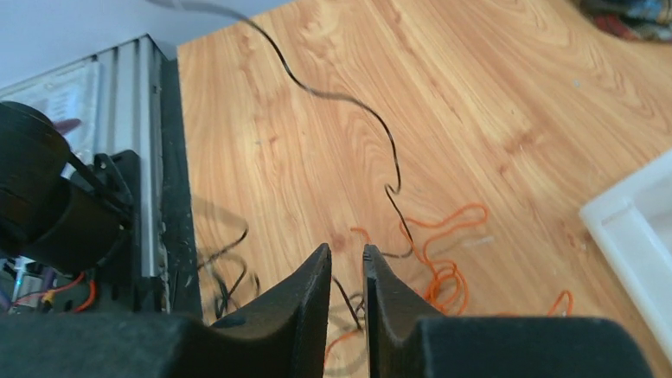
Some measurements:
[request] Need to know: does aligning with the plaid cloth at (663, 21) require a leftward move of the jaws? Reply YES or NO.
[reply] NO
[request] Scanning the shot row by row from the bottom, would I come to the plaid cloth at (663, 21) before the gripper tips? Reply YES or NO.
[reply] NO.
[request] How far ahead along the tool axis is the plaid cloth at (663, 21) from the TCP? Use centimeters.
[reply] It's 24.5 centimeters.
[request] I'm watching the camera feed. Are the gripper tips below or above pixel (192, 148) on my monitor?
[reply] In the image, the gripper tips are below pixel (192, 148).
